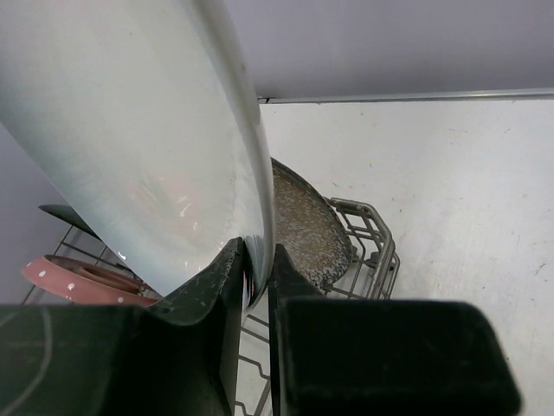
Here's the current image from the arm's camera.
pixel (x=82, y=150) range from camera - 20.9 centimeters
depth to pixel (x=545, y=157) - 40.5 centimeters
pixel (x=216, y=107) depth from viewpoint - 14.1 centimeters
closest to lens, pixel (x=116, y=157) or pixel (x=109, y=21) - pixel (x=109, y=21)
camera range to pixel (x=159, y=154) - 18.0 centimeters
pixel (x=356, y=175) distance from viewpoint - 51.8 centimeters
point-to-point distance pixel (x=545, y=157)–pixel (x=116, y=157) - 47.1 centimeters
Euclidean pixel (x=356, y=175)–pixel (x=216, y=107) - 40.7 centimeters
